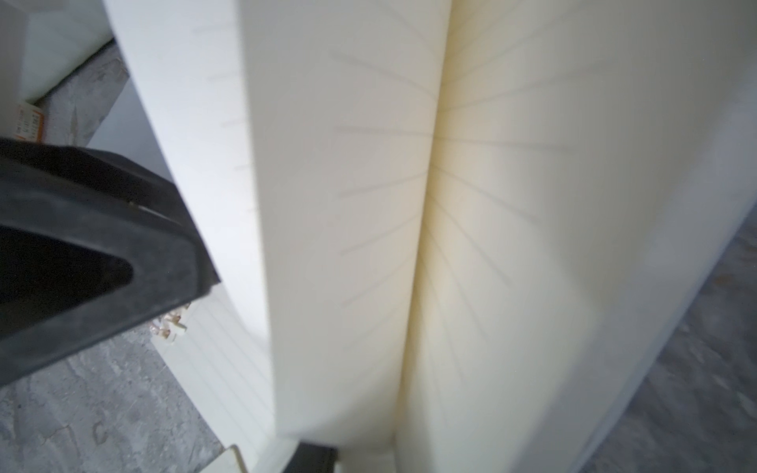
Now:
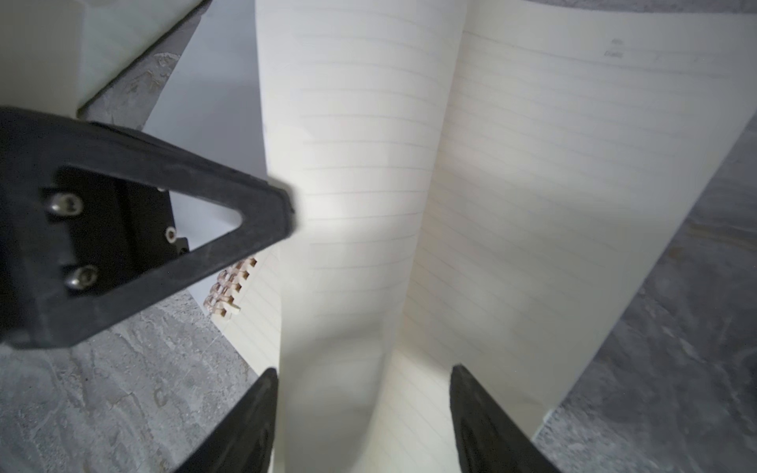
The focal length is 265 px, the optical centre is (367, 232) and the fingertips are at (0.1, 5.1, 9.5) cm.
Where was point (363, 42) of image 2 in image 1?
out of view
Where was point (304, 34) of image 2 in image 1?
out of view
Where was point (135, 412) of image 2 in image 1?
[70, 450]
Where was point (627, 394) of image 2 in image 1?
[669, 462]
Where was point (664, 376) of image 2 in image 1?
[717, 441]
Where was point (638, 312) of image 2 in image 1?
[681, 355]
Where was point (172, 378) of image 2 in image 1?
[114, 411]
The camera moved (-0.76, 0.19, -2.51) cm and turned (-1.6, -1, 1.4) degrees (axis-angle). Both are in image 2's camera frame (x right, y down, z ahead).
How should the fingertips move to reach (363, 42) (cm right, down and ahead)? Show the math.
Same point in image 1: out of view, so can't triangulate
Depth ≈ 8.3 cm
Right of the camera ≈ -0.1 cm
Down from the camera ≈ -5.5 cm
Offset = (right, down, depth) - fingertips = (-0.1, -5.5, 8.3) - (0.1, 5.1, 9.5) = (-0.2, -10.6, -1.2) cm
Between the fingers? no
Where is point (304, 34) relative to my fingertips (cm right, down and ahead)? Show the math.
Same point in image 1: out of view, so can't triangulate
Depth ≈ 8.0 cm
Right of the camera ≈ -1.9 cm
Down from the camera ≈ -5.6 cm
Offset = (right, down, depth) - fingertips = (-1.9, -5.6, 8.0) - (0.1, 5.1, 9.5) = (-2.0, -10.7, -1.5) cm
Between the fingers? no
